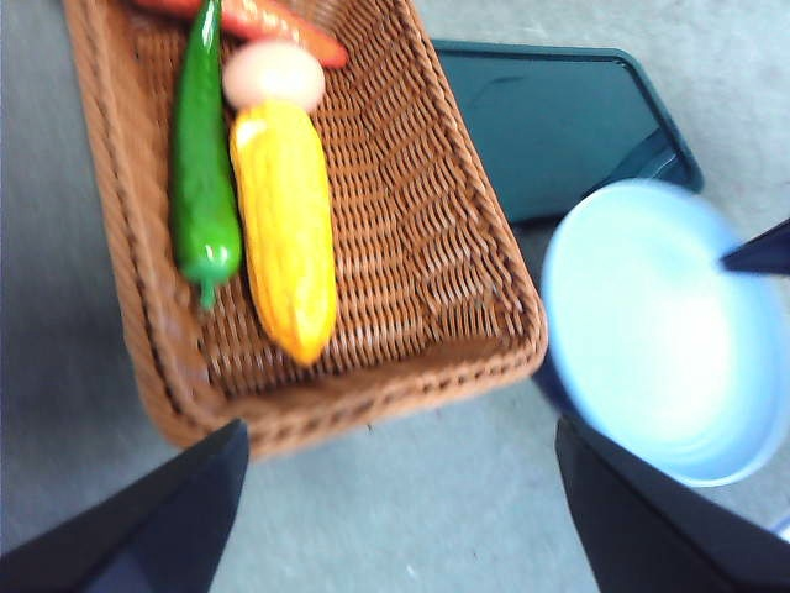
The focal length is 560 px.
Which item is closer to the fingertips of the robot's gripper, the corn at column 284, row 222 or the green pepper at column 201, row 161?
The corn
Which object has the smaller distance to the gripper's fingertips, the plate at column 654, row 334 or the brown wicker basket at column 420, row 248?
The brown wicker basket
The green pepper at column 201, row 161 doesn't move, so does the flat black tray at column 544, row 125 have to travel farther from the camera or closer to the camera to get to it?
Closer
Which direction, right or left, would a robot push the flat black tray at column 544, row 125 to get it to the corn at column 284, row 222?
Left
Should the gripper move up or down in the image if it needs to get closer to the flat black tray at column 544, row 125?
Up
